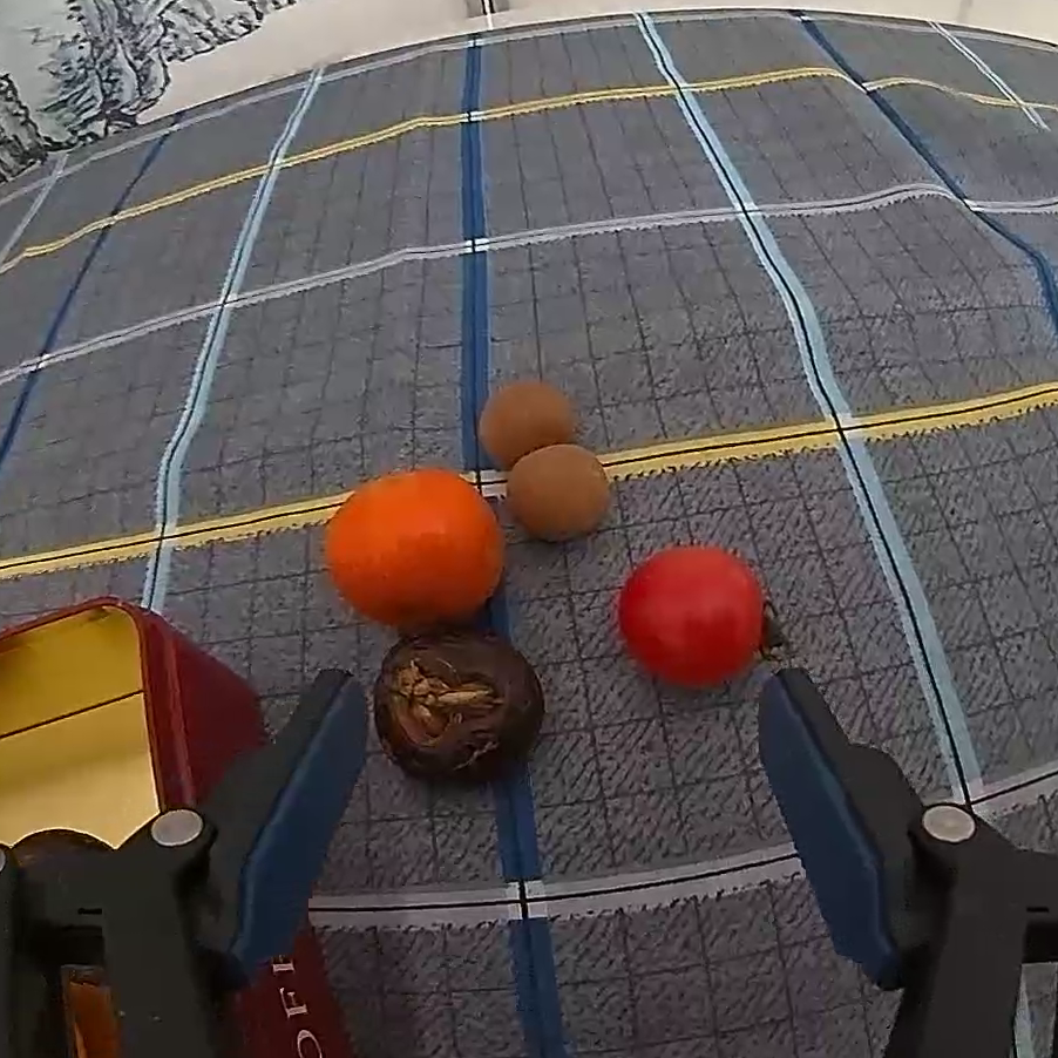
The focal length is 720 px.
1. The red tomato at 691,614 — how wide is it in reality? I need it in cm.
approx. 3.3 cm
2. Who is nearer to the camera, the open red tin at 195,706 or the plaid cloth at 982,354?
the open red tin
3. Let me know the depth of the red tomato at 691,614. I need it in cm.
approx. 14.7 cm
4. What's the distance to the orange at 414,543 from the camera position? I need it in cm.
approx. 15.0 cm
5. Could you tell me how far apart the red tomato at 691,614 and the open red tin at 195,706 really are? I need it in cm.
approx. 10.6 cm
